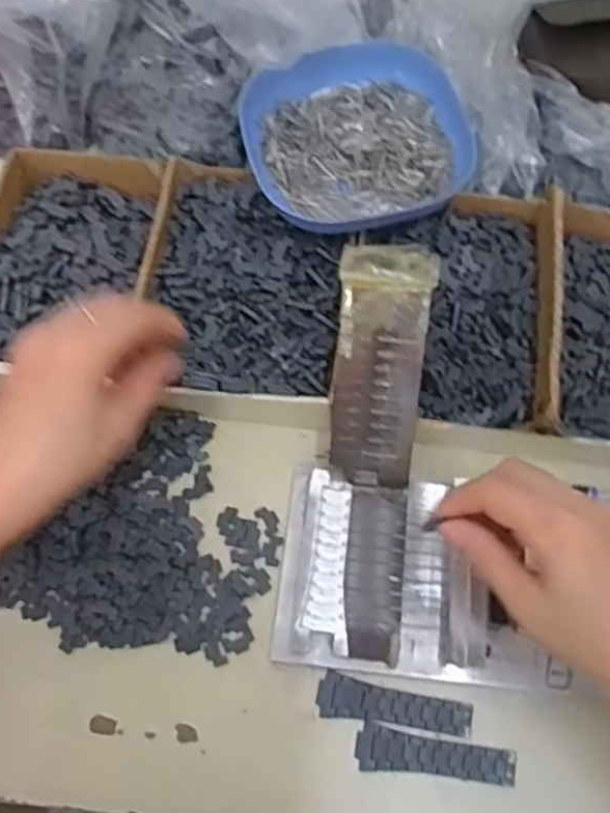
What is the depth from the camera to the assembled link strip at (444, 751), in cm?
39.4
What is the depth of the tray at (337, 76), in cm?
48.4
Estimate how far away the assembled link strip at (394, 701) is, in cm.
40.6
